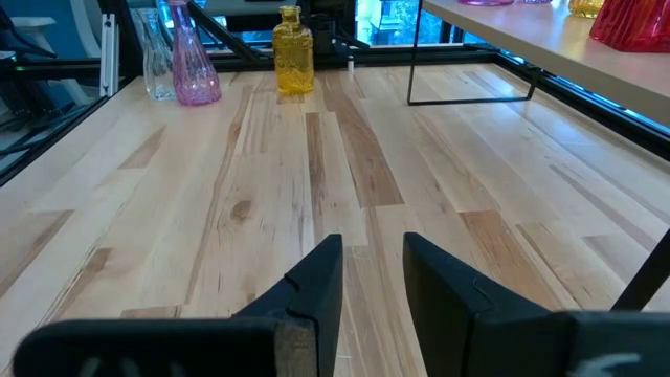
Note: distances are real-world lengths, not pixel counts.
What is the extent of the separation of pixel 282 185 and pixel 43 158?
11.67 inches

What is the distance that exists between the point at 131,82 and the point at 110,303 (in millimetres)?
538

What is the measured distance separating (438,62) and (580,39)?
0.492 m

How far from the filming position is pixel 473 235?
289mm

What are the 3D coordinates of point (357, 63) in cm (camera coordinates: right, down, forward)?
(3.4, -25.9, 69.7)

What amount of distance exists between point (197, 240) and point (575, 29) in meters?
0.356

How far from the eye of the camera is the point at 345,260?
0.266m

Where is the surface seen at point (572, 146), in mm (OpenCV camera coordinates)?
(288, -54, 420)

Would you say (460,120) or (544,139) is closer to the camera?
(544,139)

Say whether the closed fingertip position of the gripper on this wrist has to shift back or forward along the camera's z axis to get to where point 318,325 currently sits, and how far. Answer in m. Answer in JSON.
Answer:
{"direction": "back", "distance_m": 0.049}

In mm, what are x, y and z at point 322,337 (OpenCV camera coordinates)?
(-3, 28, 64)

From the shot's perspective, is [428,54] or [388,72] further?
[428,54]

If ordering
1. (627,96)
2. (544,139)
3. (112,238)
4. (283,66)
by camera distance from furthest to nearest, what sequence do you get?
(283,66)
(544,139)
(112,238)
(627,96)

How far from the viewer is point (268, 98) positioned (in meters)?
0.551

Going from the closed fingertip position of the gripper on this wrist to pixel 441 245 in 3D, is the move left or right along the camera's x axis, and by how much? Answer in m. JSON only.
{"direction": "right", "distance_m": 0.072}

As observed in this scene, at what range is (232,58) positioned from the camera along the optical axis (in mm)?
680

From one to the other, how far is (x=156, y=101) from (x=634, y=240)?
2.085 ft

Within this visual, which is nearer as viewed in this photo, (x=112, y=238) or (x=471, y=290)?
(x=471, y=290)

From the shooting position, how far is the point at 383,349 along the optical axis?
20.6cm

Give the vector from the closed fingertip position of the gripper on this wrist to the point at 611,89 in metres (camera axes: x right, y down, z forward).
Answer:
(0.130, -0.070, 0.066)

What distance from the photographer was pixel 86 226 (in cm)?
29.8

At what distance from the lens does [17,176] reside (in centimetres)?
36.5

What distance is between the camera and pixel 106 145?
0.426 meters

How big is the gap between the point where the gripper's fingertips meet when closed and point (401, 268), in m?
0.160

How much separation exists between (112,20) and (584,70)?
70.1 cm

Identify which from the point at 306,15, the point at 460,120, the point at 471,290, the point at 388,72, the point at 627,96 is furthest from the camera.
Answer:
the point at 388,72

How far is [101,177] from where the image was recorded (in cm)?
36.3
